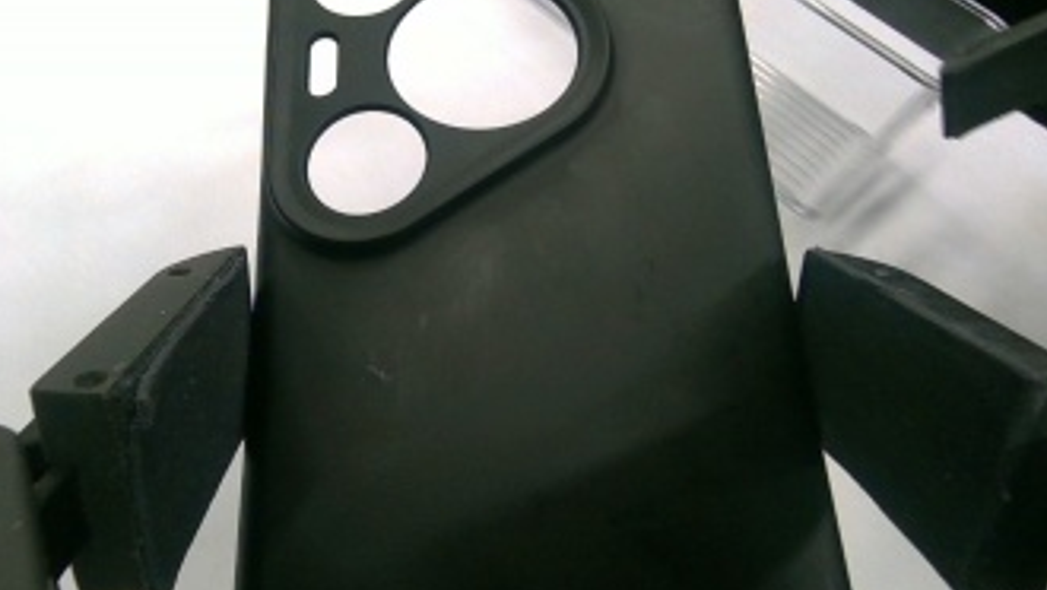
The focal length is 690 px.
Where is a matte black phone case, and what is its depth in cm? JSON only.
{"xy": [537, 493], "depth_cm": 8.3}
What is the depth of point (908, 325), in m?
0.07
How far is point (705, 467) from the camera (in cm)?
8.3
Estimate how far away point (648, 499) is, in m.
0.08
